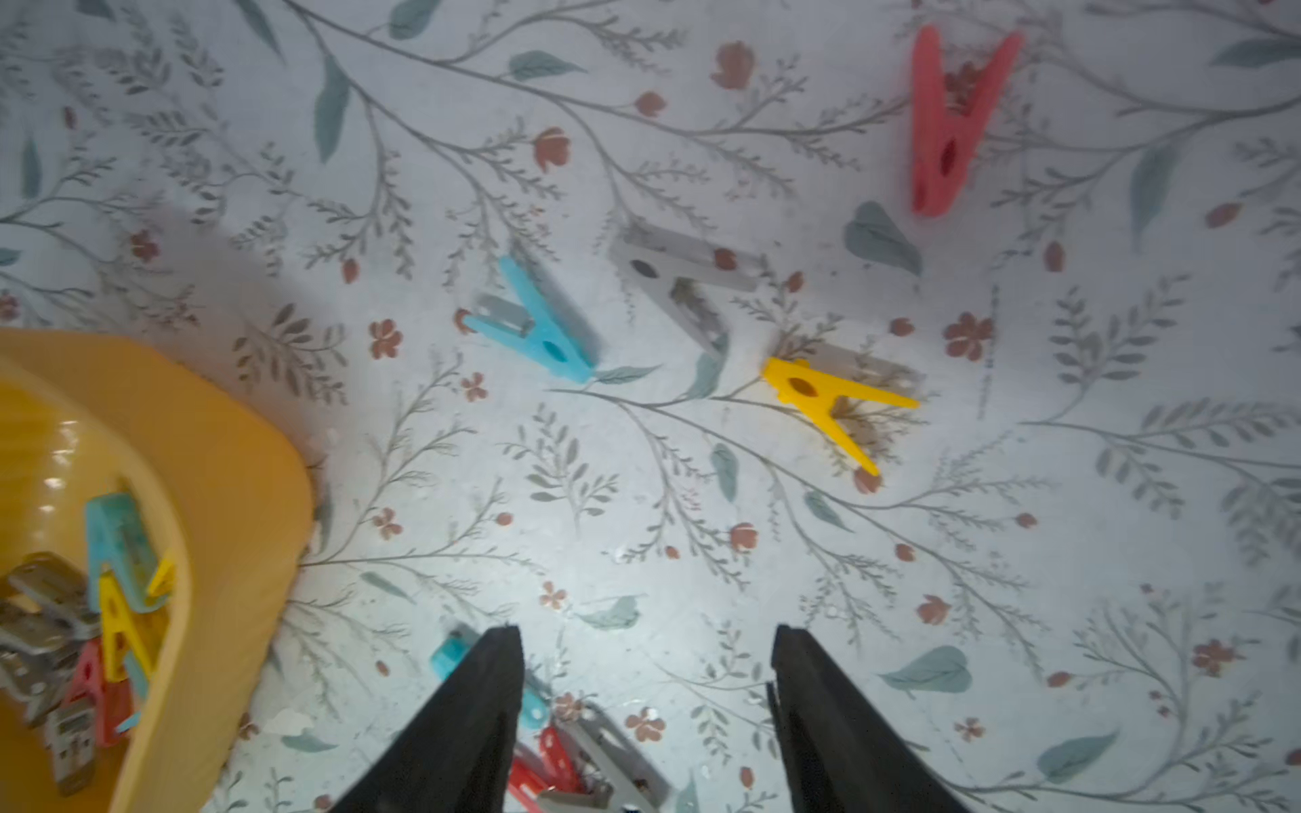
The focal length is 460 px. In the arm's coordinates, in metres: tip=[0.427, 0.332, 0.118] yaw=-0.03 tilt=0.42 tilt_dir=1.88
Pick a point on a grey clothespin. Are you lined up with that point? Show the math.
Grey clothespin: pixel (666, 275)
Where the gripper would land: (680, 512)
Error right in the image ≈ -0.006 m
Error up in the image ≈ 0.089 m
Image right, in the arm's axes = (cos(yaw), sin(yaw)) = (cos(-0.03), sin(-0.03)) = (1.000, -0.030)
Image up, in the arm's axes = (-sin(yaw), cos(yaw)) = (0.030, 1.000)
Move = error right × image right + error up × image up = -0.006 × (1.000, -0.030) + 0.089 × (0.030, 1.000) = (-0.003, 0.089) m
Goal = tip + move = (0.427, 0.332) + (-0.003, 0.089) = (0.424, 0.421) m
Length of the move = √((-0.003)² + 0.089²) = 0.089 m
Lined up (within 0.02 m)? 0.089 ≥ 0.02, so no
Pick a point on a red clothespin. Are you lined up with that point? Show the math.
Red clothespin: pixel (946, 133)
Where the gripper would land: (680, 512)
Error right in the image ≈ 0.087 m
Error up in the image ≈ 0.130 m
Image right, in the arm's axes = (cos(yaw), sin(yaw)) = (cos(-0.03), sin(-0.03)) = (1.000, -0.030)
Image up, in the arm's axes = (-sin(yaw), cos(yaw)) = (0.030, 1.000)
Move = error right × image right + error up × image up = 0.087 × (1.000, -0.030) + 0.130 × (0.030, 1.000) = (0.091, 0.127) m
Goal = tip + move = (0.427, 0.332) + (0.091, 0.127) = (0.518, 0.459) m
Length of the move = √(0.091² + 0.127²) = 0.156 m
Lined up (within 0.02 m)? 0.156 ≥ 0.02, so no
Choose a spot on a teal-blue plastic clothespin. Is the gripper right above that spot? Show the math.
Teal-blue plastic clothespin: pixel (119, 549)
Where the gripper would land: (680, 512)
Error right in the image ≈ -0.268 m
Error up in the image ≈ -0.028 m
Image right, in the arm's axes = (cos(yaw), sin(yaw)) = (cos(-0.03), sin(-0.03)) = (1.000, -0.030)
Image up, in the arm's axes = (-sin(yaw), cos(yaw)) = (0.030, 1.000)
Move = error right × image right + error up × image up = -0.268 × (1.000, -0.030) + (-0.028) × (0.030, 1.000) = (-0.269, -0.020) m
Goal = tip + move = (0.427, 0.332) + (-0.269, -0.020) = (0.158, 0.312) m
Length of the move = √((-0.269)² + (-0.020)²) = 0.270 m
Lined up (within 0.02 m)? 0.270 ≥ 0.02, so no
